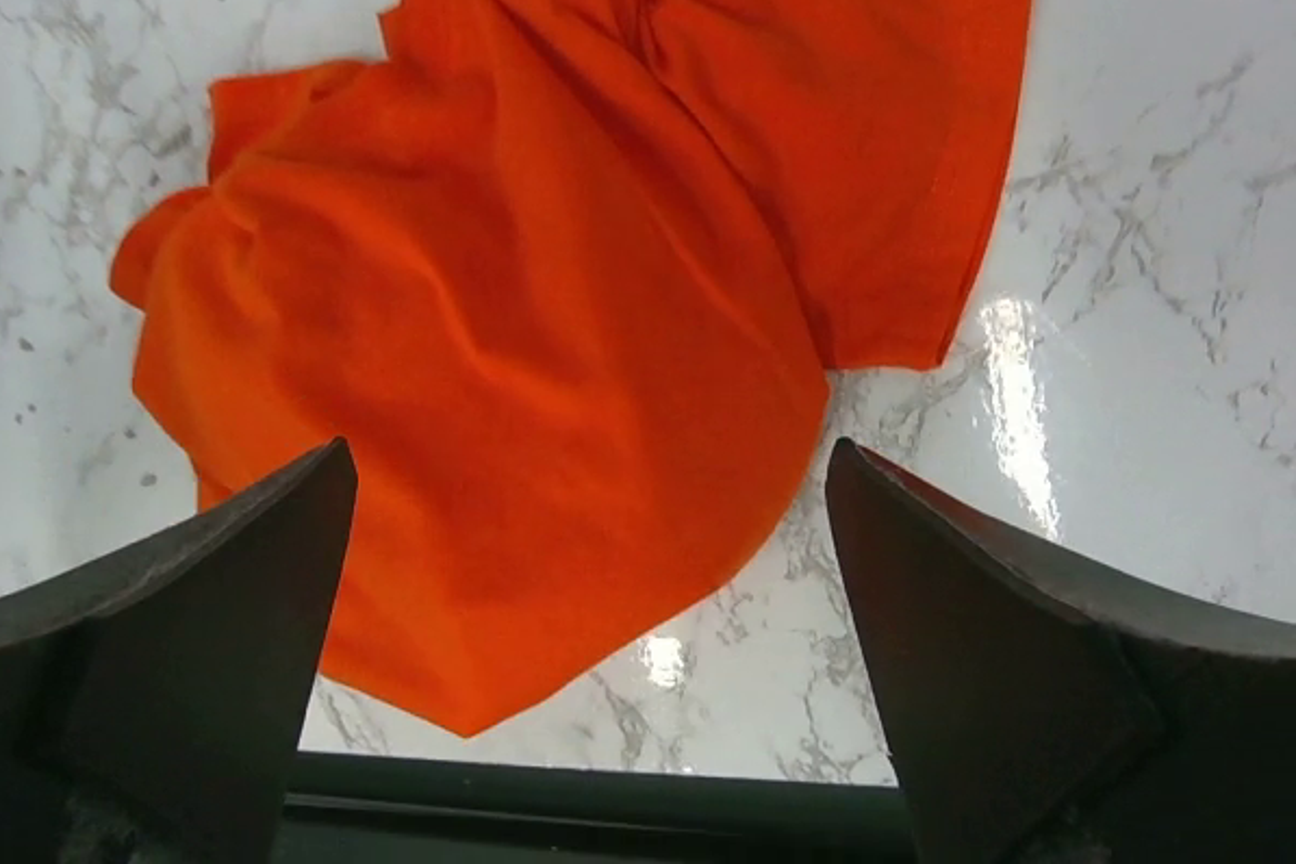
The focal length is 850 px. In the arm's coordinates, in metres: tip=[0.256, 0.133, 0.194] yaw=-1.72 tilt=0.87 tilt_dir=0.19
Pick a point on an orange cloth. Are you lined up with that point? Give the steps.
Orange cloth: at (667, 168)
Going straight down, the gripper lands at: (752, 380)
Gap right in the picture ≈ -0.029 m
Gap up in the picture ≈ 0.071 m
Picture right, in the arm's axes = (cos(yaw), sin(yaw)) = (cos(-1.72), sin(-1.72)) = (-0.149, -0.989)
Picture up, in the arm's axes = (-sin(yaw), cos(yaw)) = (0.989, -0.149)
Move = gap right × picture right + gap up × picture up = -0.029 × (-0.149, -0.989) + 0.071 × (0.989, -0.149) = (0.075, 0.018) m
New position = tip + move = (0.256, 0.133) + (0.075, 0.018) = (0.331, 0.151) m
Length of the move = √(0.075² + 0.018²) = 0.077 m
Lined up (within 0.02 m)? 0.077 ≥ 0.02, so no
